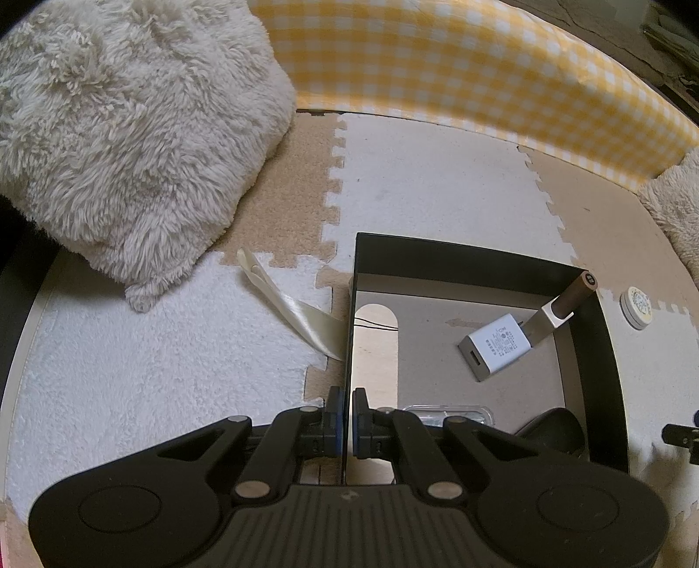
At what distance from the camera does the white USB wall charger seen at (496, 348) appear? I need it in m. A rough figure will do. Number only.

0.22

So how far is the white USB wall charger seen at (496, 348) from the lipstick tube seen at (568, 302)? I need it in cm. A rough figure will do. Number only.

7

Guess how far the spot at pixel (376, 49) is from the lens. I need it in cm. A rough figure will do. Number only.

31

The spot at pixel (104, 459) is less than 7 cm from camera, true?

No

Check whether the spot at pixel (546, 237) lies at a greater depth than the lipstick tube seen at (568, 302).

Yes

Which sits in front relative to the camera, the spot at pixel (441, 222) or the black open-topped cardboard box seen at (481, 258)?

black open-topped cardboard box seen at (481, 258)

